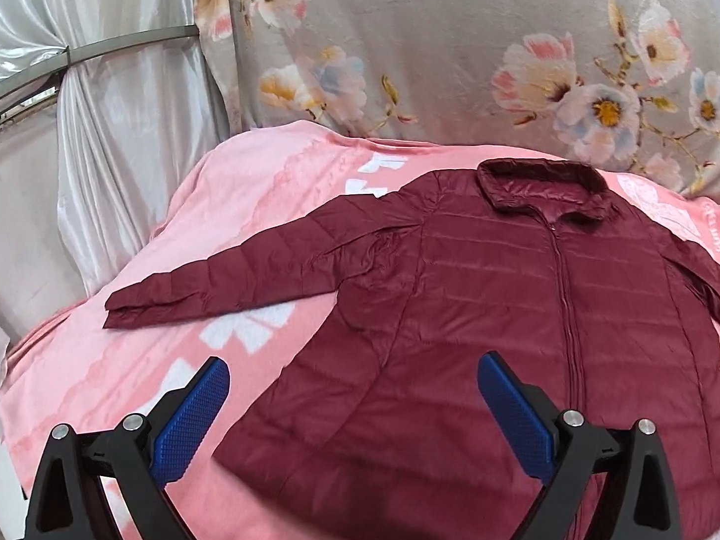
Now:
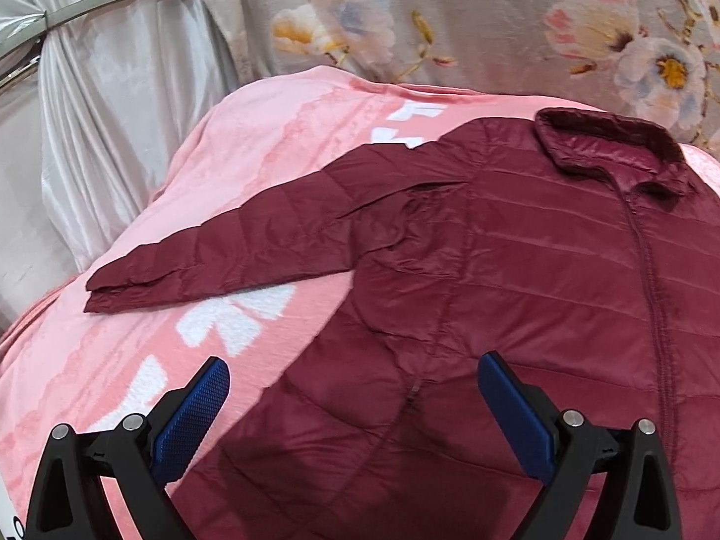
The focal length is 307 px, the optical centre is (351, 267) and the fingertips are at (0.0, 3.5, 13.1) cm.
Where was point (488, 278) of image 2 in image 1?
[433, 292]
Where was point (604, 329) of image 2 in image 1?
[518, 319]
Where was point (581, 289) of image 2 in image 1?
[502, 295]
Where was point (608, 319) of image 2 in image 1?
[522, 313]
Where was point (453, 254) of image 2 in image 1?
[408, 277]
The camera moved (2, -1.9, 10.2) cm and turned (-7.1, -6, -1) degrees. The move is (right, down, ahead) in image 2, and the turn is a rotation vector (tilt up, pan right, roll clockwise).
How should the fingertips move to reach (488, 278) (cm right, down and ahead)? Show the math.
Same point in image 1: (433, 292)
Lens distortion: small
Without the rotation = (433, 292) rotated by (7.1, 6, 1) degrees = (468, 256)
Parallax in y = 256 - 278 = -22 px
Pixels from centre = 256 - 267 = -11 px
Depth = (focal length * move down - pixels from centre * move ahead) / parallax = (307 * (-1.9) - (-11) * 10.2) / (-22) = (-583.3 - (-112.2)) / (-22) = -471.1 / (-22) = 21.4 cm
Right of the camera ~ 10.3 cm
Down from the camera ~ 0.8 cm
From the fingertips = (right, down, depth) - fingertips = (10.3, 0.8, 21.4) - (0.0, 3.5, 13.1) = (10.3, -2.7, 8.3) cm
If I closed now, would that point be between the fingertips? no
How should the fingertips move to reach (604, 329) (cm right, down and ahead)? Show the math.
Same point in image 1: (518, 319)
Lens distortion: too large to triangulate
Depth ~ 15.6 cm
Right of the camera ~ 17.6 cm
Down from the camera ~ 4.3 cm
From the fingertips = (right, down, depth) - fingertips = (17.6, 4.3, 15.6) - (0.0, 3.5, 13.1) = (17.6, 0.8, 2.5) cm
If I closed now, would that point be between the fingertips? no
